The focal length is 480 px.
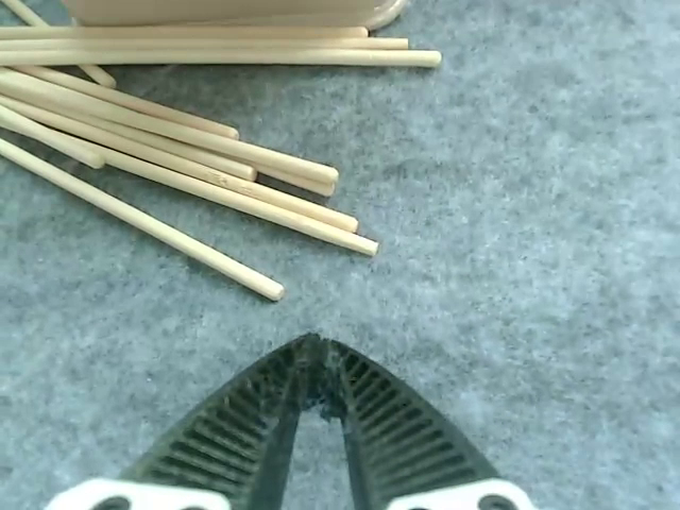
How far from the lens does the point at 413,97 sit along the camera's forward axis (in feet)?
0.580

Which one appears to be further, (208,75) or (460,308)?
(208,75)

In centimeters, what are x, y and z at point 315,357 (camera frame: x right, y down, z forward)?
(-0.9, 2.5, 11.9)

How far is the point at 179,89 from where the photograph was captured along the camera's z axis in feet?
0.630

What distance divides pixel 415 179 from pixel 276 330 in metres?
0.070

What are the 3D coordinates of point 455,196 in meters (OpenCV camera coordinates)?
(0.035, -0.020, 0.163)

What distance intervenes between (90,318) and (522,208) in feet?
0.493

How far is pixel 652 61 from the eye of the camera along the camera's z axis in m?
0.170

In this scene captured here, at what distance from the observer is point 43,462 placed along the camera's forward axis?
15.0 centimetres

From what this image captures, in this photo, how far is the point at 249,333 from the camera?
156 millimetres

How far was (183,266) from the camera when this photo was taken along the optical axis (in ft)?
0.547

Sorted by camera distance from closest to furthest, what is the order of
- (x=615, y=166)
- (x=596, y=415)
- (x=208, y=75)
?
(x=596, y=415) < (x=615, y=166) < (x=208, y=75)

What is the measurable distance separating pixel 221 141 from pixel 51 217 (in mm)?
70

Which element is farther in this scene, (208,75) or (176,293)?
(208,75)

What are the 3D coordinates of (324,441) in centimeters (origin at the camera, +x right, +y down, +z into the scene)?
(-0.8, 5.5, 14.1)

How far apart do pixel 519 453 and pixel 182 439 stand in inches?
3.67

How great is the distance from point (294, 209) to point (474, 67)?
0.085 metres

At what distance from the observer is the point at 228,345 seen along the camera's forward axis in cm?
15.5

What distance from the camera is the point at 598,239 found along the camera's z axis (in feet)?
0.498

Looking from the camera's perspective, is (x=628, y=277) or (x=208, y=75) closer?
(x=628, y=277)

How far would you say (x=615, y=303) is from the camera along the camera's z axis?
14.5 cm

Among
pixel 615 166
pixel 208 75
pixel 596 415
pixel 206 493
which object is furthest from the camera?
pixel 208 75
